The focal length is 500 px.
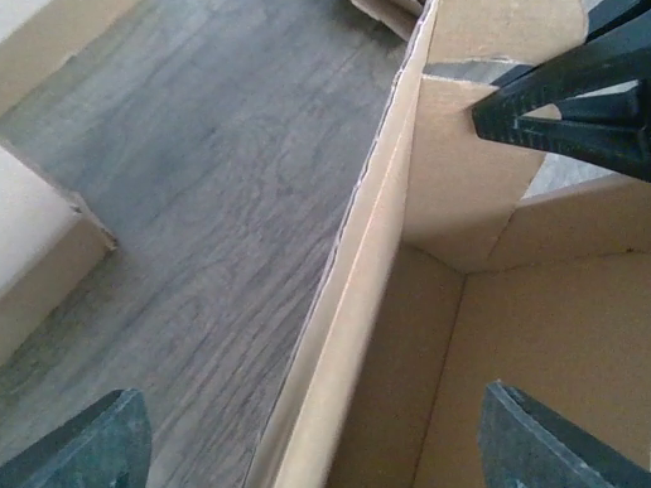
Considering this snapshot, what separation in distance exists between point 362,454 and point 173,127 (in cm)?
28.2

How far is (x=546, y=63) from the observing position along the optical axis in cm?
17.5

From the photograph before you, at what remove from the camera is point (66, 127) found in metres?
0.390

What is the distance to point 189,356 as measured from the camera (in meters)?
0.342

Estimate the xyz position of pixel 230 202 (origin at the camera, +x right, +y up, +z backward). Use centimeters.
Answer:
(-7.3, 3.2, -37.8)

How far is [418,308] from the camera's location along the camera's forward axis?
340 mm

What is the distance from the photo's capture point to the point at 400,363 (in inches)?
13.01

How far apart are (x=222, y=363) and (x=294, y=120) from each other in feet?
0.655

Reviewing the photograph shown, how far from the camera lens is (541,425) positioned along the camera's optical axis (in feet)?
0.243

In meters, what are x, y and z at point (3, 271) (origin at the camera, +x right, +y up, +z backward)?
(-0.194, -0.017, -0.290)

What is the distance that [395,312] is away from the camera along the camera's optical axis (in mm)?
338

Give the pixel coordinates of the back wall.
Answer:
[347, 296]

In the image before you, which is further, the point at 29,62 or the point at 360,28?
the point at 360,28

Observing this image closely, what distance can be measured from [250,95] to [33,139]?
17.8 cm

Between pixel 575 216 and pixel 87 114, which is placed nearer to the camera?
pixel 575 216

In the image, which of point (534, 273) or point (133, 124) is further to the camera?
point (133, 124)

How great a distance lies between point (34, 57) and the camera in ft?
1.256

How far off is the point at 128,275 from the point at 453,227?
0.757 ft
